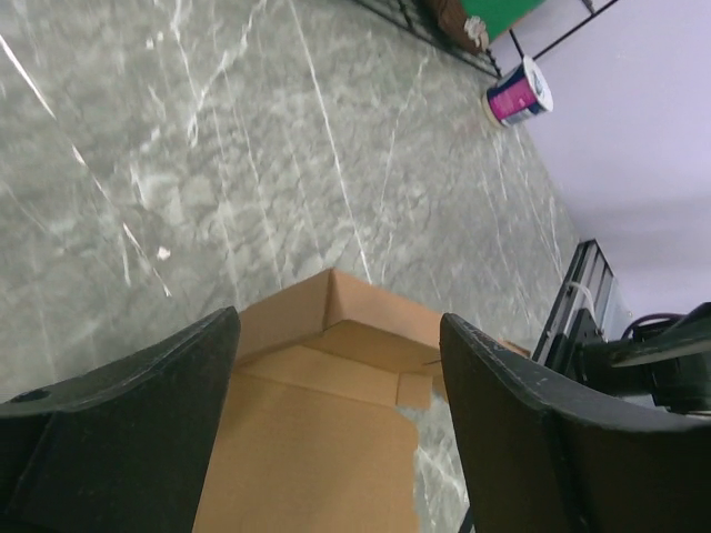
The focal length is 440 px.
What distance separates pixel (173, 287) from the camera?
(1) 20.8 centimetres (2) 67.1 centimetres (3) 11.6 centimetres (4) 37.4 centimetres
(1) 20.8 centimetres
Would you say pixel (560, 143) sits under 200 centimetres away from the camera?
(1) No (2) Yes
(2) Yes
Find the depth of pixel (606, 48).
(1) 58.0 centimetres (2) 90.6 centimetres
(1) 58.0 centimetres
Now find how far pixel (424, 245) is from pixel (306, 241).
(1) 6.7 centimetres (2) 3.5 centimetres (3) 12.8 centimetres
(3) 12.8 centimetres
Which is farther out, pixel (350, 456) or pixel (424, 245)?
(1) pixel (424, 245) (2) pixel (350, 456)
(1) pixel (424, 245)
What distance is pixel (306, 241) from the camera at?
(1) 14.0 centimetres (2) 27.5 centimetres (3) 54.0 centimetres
(2) 27.5 centimetres
